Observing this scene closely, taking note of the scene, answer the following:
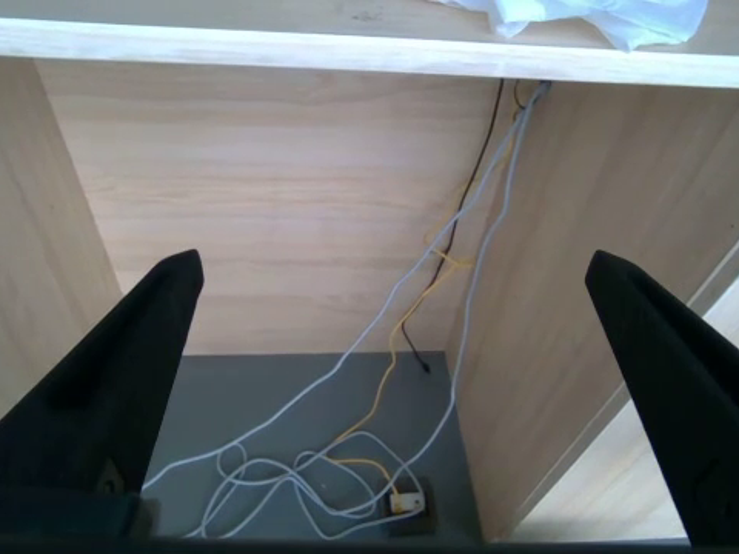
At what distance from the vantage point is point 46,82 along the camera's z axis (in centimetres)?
78.2

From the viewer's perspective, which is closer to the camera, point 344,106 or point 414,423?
point 344,106

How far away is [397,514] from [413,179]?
27.29 inches

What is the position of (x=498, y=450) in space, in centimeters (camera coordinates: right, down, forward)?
(25.3, 33.8, 99.4)

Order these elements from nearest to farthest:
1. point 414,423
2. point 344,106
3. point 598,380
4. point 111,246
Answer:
1. point 598,380
2. point 344,106
3. point 111,246
4. point 414,423

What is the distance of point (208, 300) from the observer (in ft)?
3.789

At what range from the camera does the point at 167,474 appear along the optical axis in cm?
110.2

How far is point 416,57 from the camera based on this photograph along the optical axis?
0.281 m

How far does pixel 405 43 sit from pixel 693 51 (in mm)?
169

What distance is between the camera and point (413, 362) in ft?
4.315

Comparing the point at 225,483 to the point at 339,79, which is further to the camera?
the point at 225,483

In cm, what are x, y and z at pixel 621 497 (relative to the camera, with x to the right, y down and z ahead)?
(41.7, 36.5, 84.4)

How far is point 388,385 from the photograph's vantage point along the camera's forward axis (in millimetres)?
1269

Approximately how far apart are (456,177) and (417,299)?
340mm

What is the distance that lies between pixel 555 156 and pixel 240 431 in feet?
2.880

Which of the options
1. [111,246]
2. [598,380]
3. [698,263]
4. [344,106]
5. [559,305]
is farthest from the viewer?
[111,246]

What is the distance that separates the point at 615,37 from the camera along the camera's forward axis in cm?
28.9

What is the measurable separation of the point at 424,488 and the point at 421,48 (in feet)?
3.385

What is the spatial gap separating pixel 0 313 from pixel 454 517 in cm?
91.8

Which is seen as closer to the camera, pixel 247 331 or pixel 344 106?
pixel 344 106

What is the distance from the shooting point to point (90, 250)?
947 millimetres

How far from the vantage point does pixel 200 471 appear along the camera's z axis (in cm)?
111.1

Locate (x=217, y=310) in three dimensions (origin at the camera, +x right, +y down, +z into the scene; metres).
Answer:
(-0.341, 0.079, 1.176)
